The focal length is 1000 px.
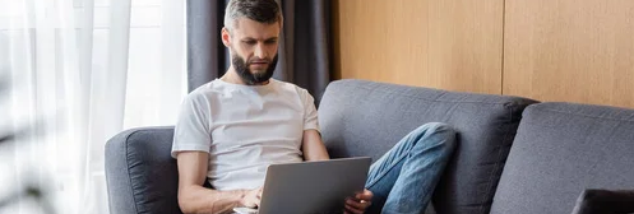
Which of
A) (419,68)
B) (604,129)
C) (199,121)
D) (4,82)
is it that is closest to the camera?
(4,82)

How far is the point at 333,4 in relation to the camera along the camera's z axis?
4.12 m

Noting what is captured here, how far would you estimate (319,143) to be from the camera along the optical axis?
9.41 feet

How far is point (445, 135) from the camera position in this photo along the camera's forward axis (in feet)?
8.14

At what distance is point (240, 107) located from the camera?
2.82 metres

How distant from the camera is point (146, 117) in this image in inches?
152

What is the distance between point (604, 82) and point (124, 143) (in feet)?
4.23

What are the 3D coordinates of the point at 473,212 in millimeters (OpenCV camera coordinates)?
(380, 255, 2424)

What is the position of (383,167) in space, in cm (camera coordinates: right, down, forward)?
(17, 16, 263)

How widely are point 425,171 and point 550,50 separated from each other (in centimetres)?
57

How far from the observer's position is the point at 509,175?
234 centimetres

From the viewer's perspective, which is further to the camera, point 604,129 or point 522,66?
point 522,66

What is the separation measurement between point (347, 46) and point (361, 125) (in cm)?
116

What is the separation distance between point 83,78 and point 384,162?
1452mm

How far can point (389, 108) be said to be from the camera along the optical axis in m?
2.84

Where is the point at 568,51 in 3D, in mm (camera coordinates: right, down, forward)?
(674, -149, 2687)

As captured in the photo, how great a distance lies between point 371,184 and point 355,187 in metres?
0.18

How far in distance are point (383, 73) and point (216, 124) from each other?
1.13 metres

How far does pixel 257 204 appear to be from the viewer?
247 cm

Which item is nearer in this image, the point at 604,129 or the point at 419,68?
the point at 604,129

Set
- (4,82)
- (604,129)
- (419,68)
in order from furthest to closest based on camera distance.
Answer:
(419,68)
(604,129)
(4,82)

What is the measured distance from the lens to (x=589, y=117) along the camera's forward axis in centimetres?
224

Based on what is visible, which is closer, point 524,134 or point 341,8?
point 524,134
